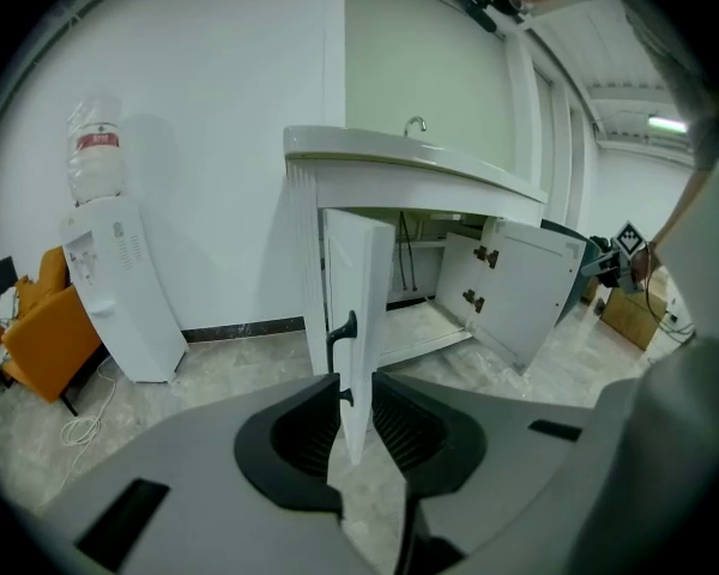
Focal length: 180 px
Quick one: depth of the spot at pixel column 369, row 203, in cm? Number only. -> 34.1
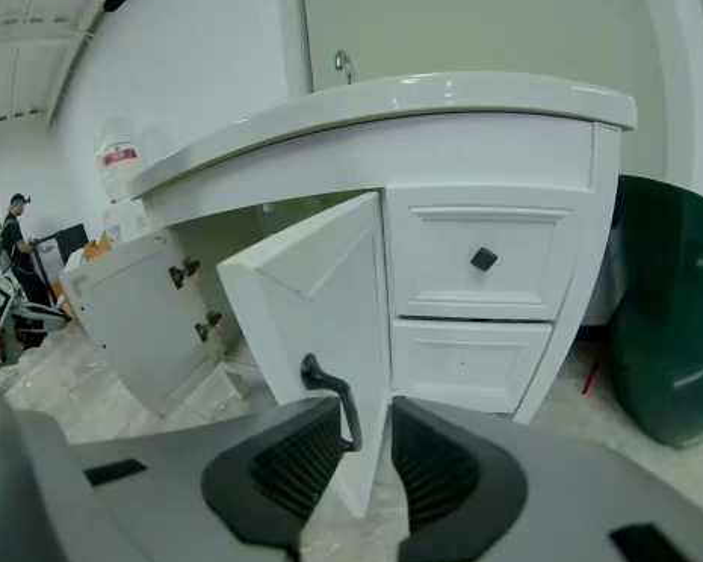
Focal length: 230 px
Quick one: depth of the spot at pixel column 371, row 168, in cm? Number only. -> 29.9
